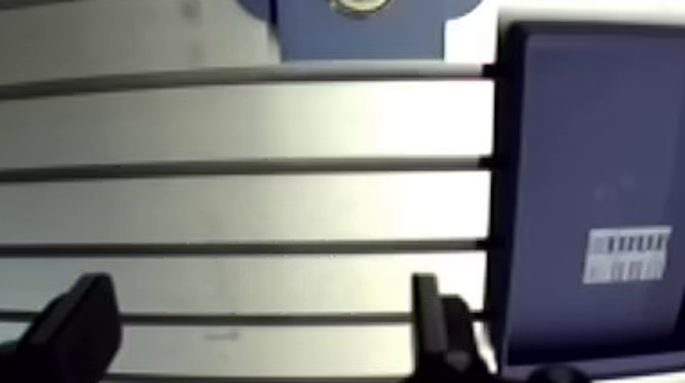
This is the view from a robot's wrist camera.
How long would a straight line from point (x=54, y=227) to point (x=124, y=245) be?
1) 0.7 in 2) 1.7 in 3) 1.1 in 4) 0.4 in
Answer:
2
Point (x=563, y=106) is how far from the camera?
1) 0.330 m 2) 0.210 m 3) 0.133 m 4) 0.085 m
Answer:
1
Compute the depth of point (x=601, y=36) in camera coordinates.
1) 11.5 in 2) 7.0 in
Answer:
1
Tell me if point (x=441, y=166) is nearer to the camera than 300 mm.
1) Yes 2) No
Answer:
2
